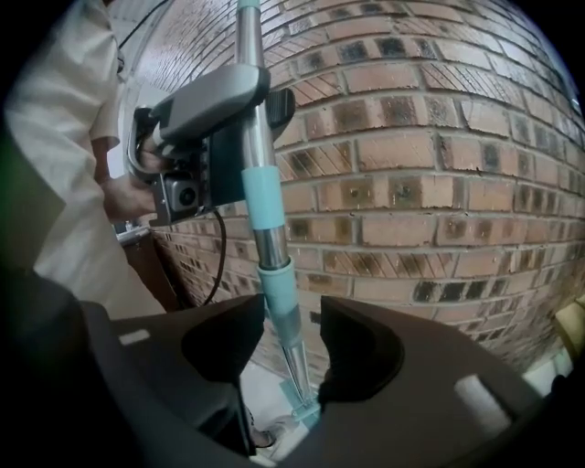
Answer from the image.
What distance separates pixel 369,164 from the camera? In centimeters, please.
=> 17.5 cm from the camera.
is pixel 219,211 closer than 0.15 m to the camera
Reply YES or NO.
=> NO
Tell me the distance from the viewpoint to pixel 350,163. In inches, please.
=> About 7.4 in from the camera.
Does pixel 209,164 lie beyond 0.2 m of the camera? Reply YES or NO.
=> NO
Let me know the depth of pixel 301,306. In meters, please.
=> 0.335 m from the camera.
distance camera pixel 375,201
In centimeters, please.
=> The depth is 18.9 cm.
